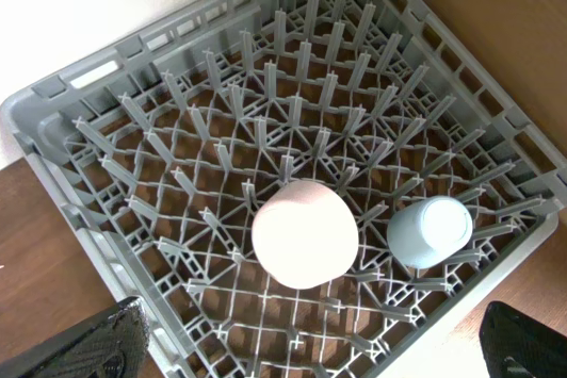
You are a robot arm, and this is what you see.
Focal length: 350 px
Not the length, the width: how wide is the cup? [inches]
around 2.6 inches
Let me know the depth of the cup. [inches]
around 13.5 inches
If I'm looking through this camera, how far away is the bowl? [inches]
around 14.1 inches
